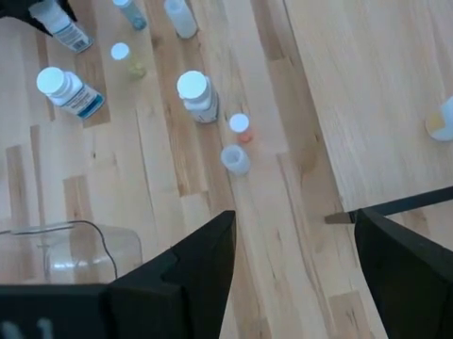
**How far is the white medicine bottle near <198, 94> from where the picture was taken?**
39.6 cm

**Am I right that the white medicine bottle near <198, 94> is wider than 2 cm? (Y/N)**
Y

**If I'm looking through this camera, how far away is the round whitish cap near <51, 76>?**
41.3 cm

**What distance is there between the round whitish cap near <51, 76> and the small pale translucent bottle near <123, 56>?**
9.7 cm

